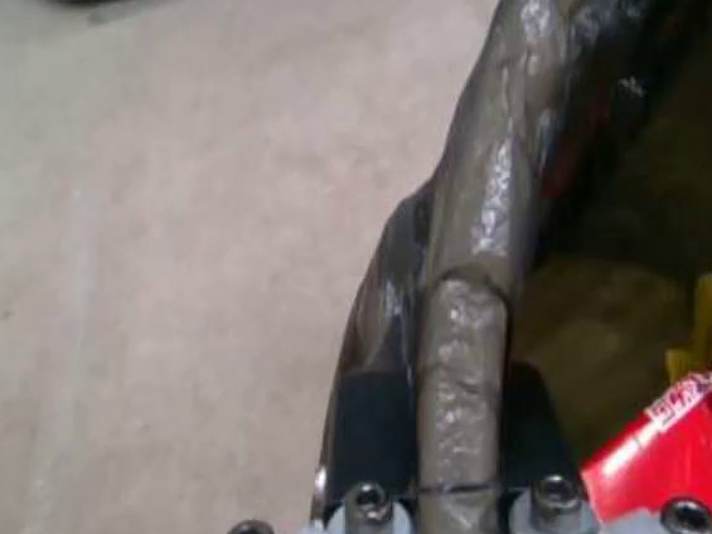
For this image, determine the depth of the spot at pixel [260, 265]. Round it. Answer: Approximately 87 centimeters.
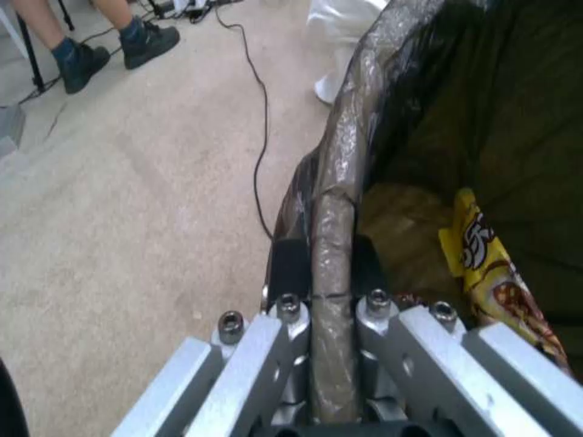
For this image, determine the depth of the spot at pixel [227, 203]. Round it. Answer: Approximately 81 centimeters.
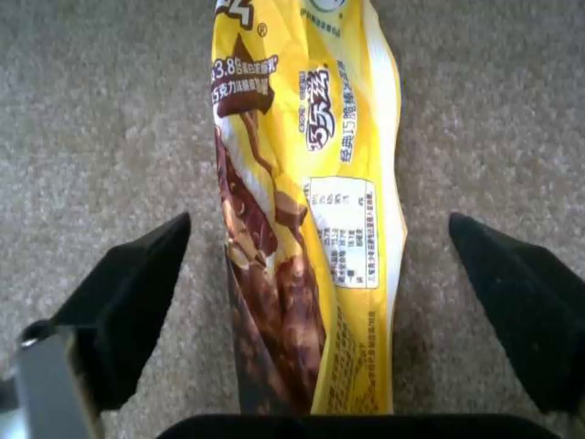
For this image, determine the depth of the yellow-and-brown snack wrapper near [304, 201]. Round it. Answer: Approximately 11 centimeters.
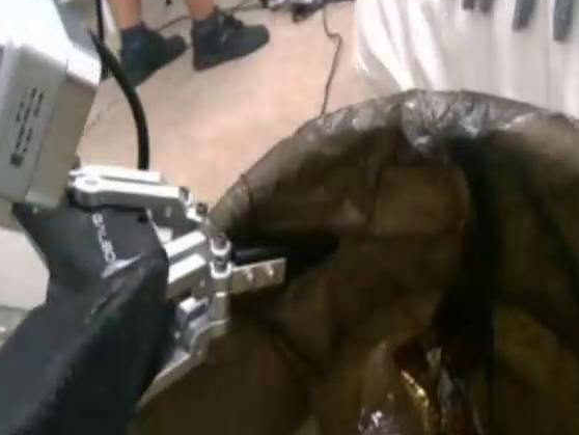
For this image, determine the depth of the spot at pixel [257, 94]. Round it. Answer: Approximately 162 centimeters.
